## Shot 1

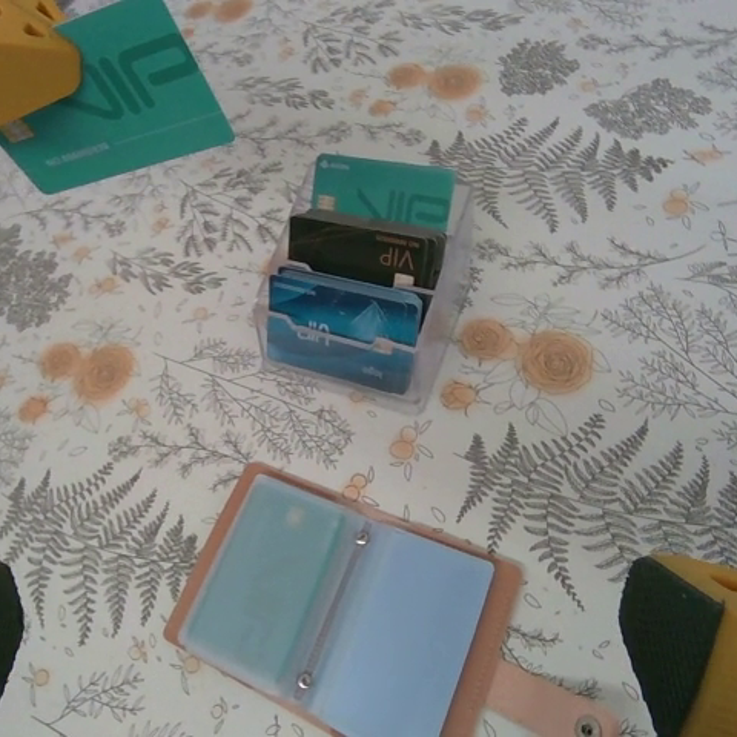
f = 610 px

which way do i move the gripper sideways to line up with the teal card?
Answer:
left
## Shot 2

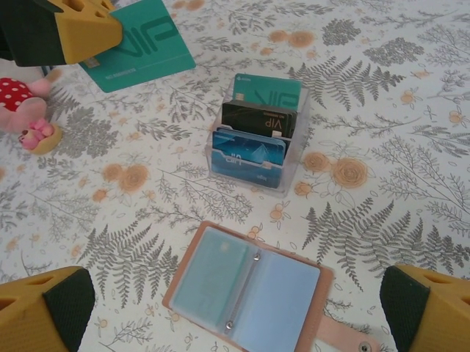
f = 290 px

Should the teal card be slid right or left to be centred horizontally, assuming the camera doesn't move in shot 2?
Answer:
right
